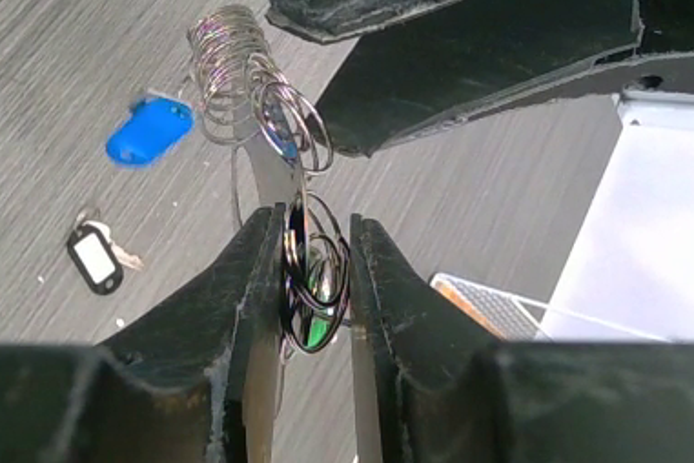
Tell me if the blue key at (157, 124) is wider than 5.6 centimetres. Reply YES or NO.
NO
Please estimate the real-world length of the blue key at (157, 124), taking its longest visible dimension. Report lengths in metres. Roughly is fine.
about 0.05 metres
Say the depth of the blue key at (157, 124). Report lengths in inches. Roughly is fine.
about 17 inches
